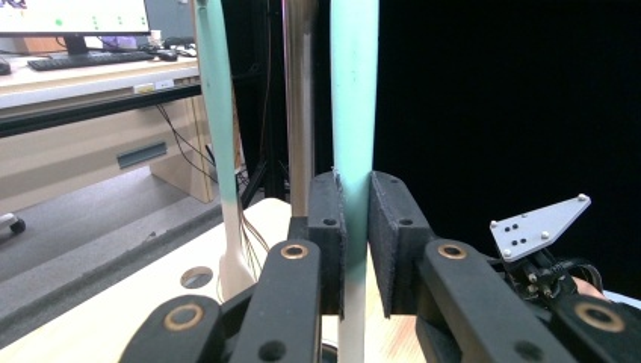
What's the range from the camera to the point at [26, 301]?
117.3 cm

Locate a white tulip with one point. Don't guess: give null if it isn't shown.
null

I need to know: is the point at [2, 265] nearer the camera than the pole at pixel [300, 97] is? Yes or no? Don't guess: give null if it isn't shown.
no

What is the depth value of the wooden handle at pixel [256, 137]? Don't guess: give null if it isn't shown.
null

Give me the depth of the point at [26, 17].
124.2 cm

